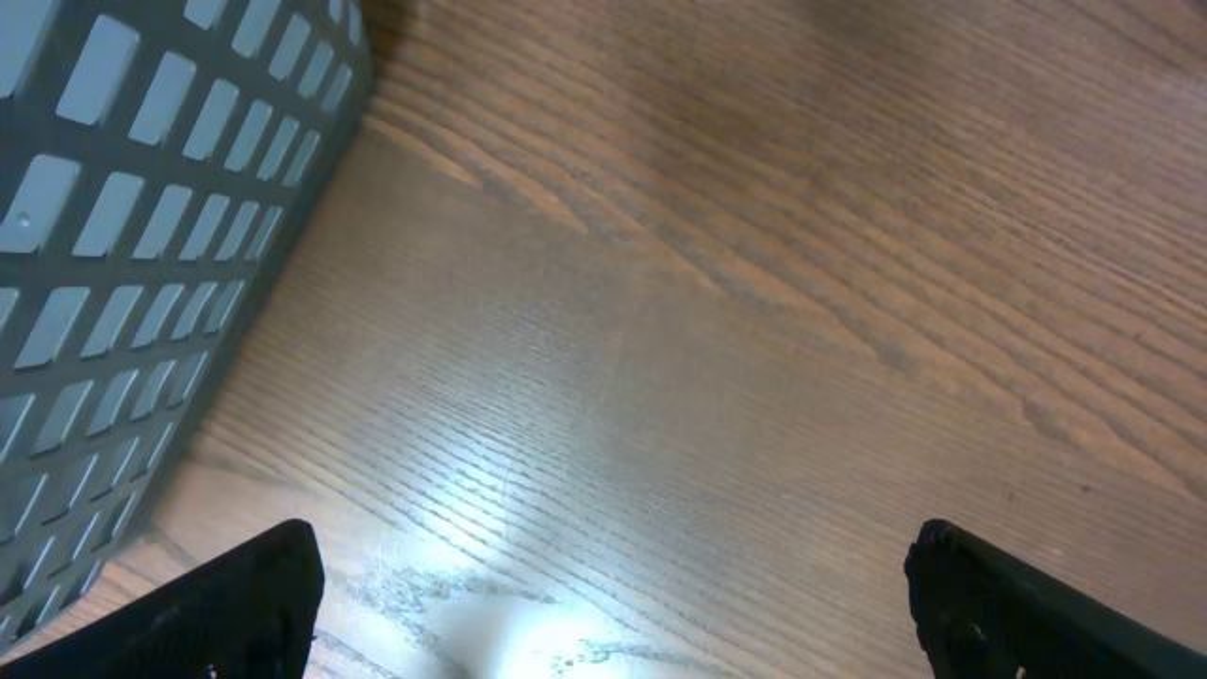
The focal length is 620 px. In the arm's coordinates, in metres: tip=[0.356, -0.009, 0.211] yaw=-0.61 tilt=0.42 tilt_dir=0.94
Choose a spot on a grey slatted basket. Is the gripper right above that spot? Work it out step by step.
Grey slatted basket: pixel (181, 102)
Spot straight below the gripper: (601, 392)
Gap right in the image ~ -0.123 m
Gap up in the image ~ 0.099 m
Image right, in the arm's axes = (cos(yaw), sin(yaw)) = (cos(-0.61), sin(-0.61)) = (0.820, -0.573)
Image up, in the arm's axes = (-sin(yaw), cos(yaw)) = (0.573, 0.820)
Move = gap right * image right + gap up * image up = -0.123 * (0.820, -0.573) + 0.099 * (0.573, 0.820) = (-0.044, 0.152) m
New position = tip + move = (0.356, -0.009) + (-0.044, 0.152) = (0.312, 0.143) m
Length of the move = sqrt((-0.044)**2 + 0.152**2) = 0.158 m
Lined up (within 0.02 m)? 0.158 >= 0.02, so no
